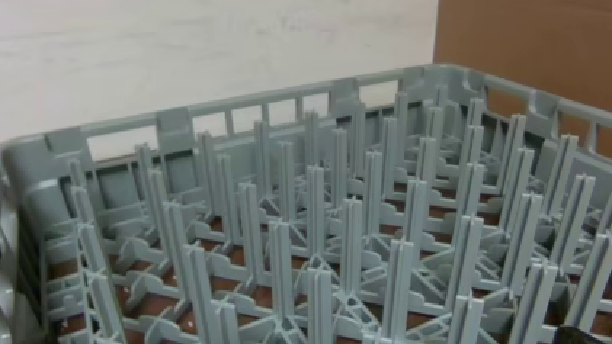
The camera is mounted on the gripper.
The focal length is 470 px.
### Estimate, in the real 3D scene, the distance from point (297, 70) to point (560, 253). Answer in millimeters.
408 mm

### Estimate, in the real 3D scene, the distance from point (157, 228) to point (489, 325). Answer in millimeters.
276 mm

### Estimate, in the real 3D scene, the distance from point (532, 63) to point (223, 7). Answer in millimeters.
369 mm

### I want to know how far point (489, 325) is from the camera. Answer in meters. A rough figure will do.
0.31 m

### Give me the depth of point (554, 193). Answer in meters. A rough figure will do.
0.41 m

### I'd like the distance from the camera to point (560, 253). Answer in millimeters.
353 mm

